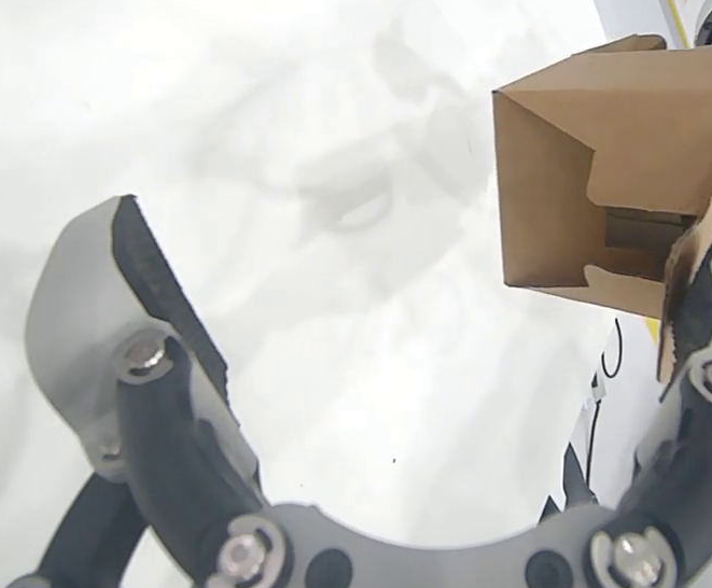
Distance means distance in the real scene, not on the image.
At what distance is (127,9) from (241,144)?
82 mm

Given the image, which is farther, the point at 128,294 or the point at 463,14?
the point at 463,14

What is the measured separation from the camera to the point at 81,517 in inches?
3.53

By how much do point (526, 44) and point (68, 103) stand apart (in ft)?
1.310

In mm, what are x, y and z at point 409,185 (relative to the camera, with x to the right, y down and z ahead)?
(37, -76, 360)

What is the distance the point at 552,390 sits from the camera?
48.0 cm

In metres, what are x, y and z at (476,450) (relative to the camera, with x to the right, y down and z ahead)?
(0.093, 0.120, 0.407)

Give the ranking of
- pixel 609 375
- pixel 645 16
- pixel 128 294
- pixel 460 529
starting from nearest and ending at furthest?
pixel 128 294, pixel 460 529, pixel 609 375, pixel 645 16

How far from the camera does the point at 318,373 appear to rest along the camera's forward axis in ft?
1.035

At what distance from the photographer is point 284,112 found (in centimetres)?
29.7

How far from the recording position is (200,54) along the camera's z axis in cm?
26.5

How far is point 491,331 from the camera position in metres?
0.423

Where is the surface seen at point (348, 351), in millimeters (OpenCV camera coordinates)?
(-4, 34, 328)

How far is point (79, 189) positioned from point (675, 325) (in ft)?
0.770

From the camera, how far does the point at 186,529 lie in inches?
2.79

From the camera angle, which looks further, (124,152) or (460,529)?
(460,529)

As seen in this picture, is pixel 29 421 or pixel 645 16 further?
pixel 645 16

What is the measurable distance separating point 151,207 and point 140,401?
19.5cm

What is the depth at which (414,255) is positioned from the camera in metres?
0.364

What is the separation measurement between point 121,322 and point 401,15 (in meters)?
0.342

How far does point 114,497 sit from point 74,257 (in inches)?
1.53

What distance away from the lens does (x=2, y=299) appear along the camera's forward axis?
221 millimetres

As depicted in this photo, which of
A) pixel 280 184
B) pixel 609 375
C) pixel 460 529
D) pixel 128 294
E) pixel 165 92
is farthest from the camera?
pixel 609 375
